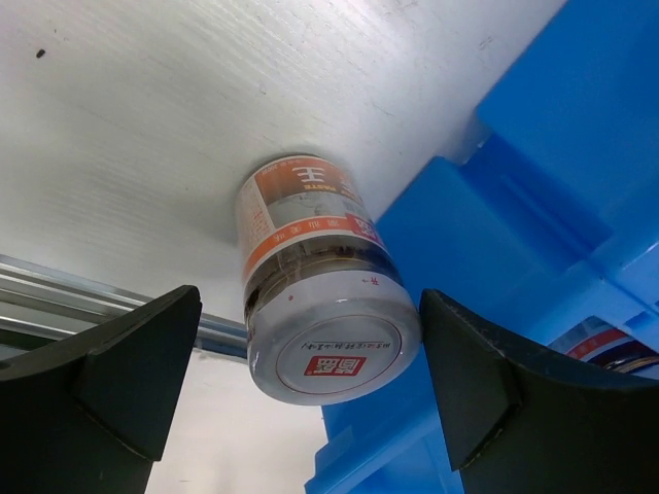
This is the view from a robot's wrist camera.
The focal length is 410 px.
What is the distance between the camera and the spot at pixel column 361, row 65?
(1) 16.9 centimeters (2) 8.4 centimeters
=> 1
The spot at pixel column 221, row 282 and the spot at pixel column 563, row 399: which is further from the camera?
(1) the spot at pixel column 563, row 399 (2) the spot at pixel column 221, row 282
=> 2
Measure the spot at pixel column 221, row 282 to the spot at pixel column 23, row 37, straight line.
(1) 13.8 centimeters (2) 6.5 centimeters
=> 1
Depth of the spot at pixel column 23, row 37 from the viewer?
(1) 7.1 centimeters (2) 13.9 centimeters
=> 2
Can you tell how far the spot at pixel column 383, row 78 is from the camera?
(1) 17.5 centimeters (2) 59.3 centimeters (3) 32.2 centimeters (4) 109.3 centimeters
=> 1
